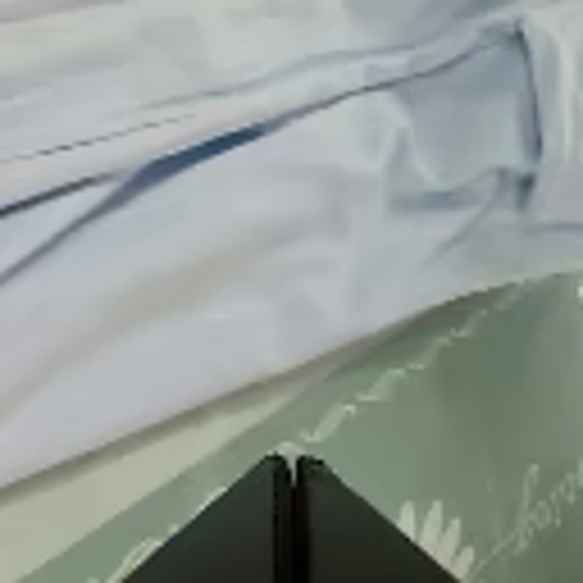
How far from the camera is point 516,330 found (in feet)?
1.727

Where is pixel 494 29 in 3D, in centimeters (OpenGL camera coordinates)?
(8.8, 11.4, -47.8)

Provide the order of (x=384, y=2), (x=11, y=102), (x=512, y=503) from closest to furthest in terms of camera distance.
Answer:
(x=11, y=102) → (x=384, y=2) → (x=512, y=503)

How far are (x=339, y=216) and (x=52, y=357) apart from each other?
0.458 feet

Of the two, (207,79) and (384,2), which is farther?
(384,2)

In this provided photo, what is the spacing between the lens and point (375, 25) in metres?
0.440

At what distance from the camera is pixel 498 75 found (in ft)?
1.563

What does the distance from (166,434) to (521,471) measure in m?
0.230

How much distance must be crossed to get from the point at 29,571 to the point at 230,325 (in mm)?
109

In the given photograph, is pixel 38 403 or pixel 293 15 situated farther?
pixel 293 15

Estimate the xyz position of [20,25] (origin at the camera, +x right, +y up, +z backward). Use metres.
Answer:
(-0.079, 0.078, -0.322)

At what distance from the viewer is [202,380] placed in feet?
1.234

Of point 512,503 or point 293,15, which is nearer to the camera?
point 293,15

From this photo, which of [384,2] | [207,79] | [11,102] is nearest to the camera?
[11,102]

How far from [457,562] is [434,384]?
3.32 inches

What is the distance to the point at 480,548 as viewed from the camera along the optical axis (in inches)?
19.88

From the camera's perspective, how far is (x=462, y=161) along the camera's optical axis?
47.0cm

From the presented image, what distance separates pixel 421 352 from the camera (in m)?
0.469

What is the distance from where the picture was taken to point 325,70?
419mm

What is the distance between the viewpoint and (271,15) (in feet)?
1.304

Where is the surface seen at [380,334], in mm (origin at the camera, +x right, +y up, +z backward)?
(37, -18, -449)

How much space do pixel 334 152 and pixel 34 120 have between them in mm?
134

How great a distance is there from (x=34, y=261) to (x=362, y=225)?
5.96 inches
